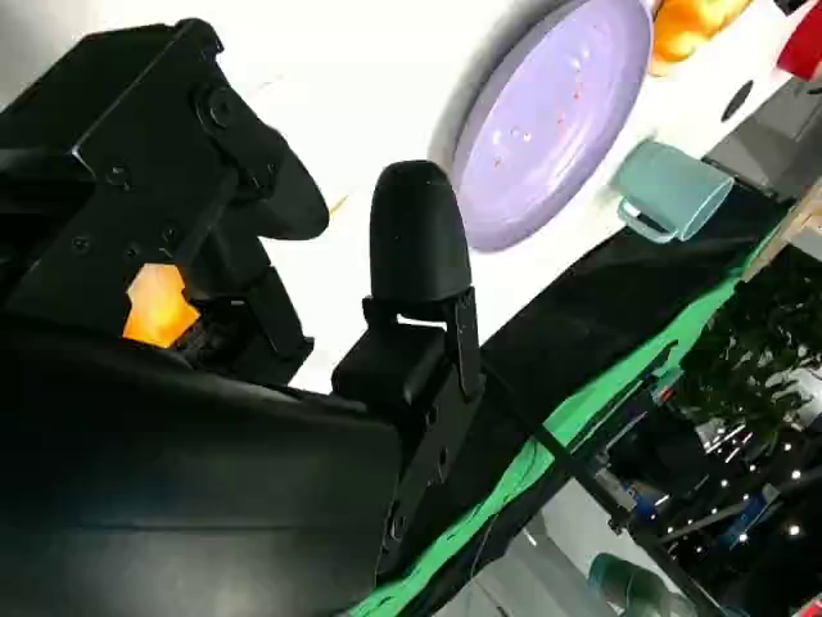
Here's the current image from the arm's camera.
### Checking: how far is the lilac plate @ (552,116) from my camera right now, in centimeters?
37.2cm

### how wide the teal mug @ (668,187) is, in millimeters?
113mm

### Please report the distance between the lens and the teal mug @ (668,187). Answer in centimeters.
50.8cm

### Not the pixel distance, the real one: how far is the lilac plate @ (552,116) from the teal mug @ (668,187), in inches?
8.2in

